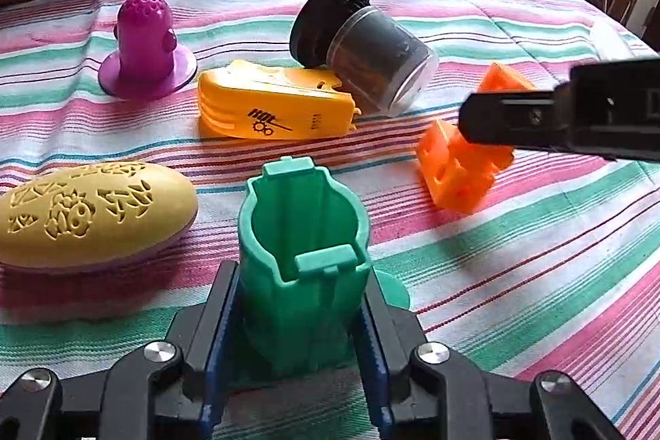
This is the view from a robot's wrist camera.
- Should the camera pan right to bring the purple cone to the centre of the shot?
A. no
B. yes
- A. no
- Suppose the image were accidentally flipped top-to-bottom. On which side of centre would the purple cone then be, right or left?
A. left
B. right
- A. left
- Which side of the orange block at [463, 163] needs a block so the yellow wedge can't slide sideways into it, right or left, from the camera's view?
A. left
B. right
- A. left
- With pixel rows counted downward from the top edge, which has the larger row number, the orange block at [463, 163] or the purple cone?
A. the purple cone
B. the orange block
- B. the orange block
